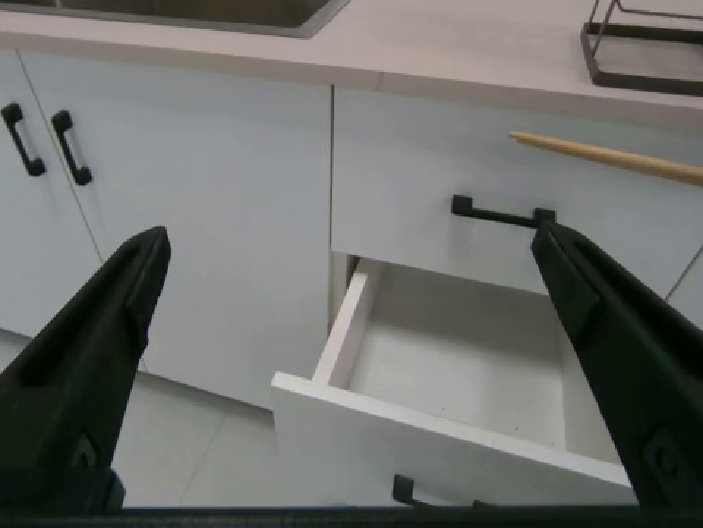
closer to camera (the drawer at x=337, y=352 vs the spot at x=624, y=345):
the spot at x=624, y=345
the spot at x=280, y=308 range from camera:
0.69m
depth of the spot at x=535, y=77:
0.44m
front-most of the spot at x=624, y=88, the spot at x=220, y=401:
the spot at x=624, y=88
the spot at x=290, y=316 depth:
0.69m
distance camera to the spot at x=328, y=100:
0.48m
point-to-point distance the drawer at x=337, y=352–the spot at x=280, y=308:
0.18m
true distance the spot at x=328, y=100 to the spot at x=624, y=345:
0.43m
